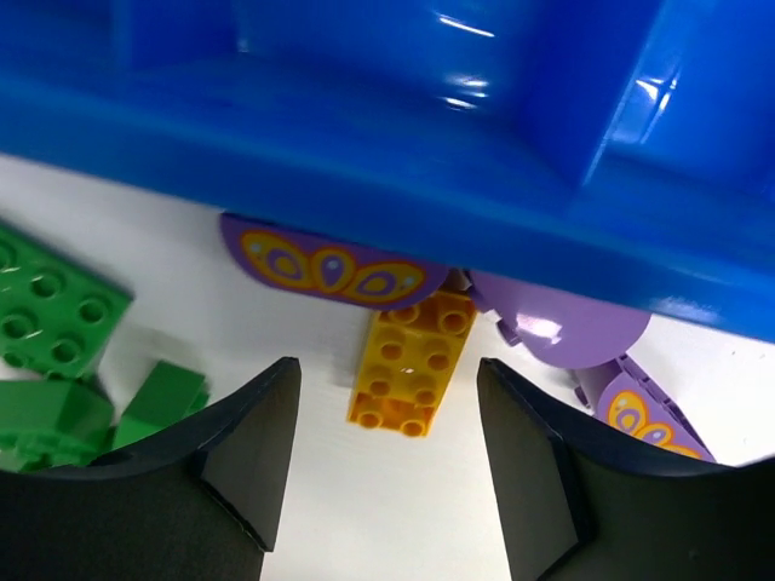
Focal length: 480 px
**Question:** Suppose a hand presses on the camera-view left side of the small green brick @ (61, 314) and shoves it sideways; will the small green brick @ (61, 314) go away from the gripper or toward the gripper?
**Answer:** toward the gripper

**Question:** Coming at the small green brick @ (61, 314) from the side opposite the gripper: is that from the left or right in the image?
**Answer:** left

